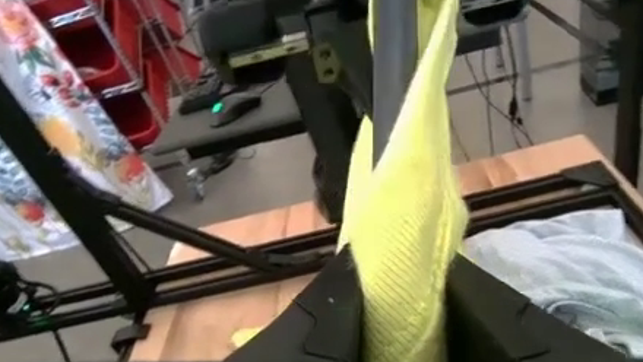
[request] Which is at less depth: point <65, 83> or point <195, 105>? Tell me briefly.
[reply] Point <195, 105>.
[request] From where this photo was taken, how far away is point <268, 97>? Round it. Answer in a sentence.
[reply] Its depth is about 106 cm.
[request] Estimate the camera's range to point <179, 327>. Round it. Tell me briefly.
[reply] Approximately 72 cm.
